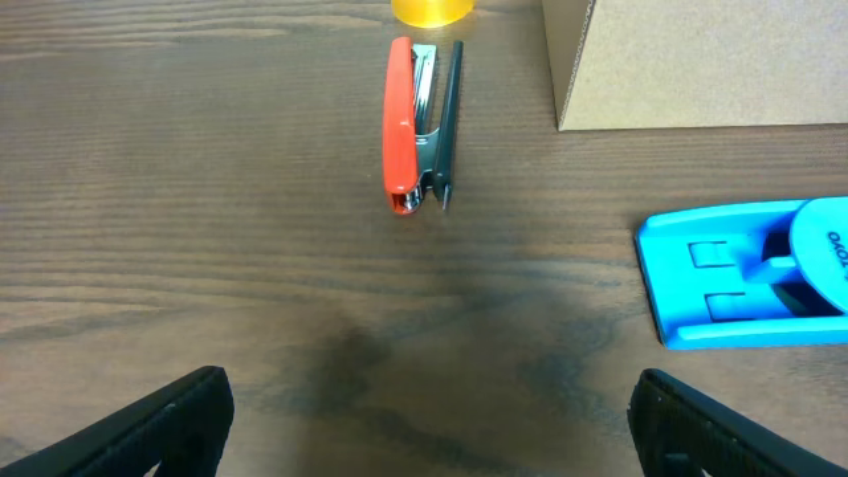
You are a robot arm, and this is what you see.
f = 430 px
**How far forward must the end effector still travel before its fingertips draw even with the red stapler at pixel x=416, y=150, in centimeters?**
12.6

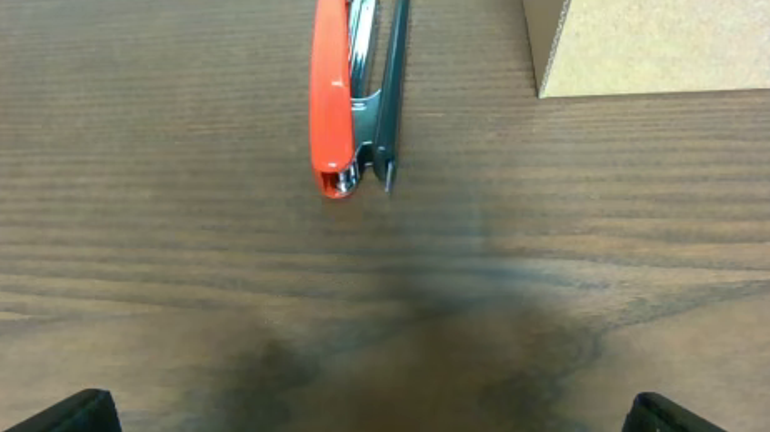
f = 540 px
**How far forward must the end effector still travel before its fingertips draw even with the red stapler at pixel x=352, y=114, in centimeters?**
12.8

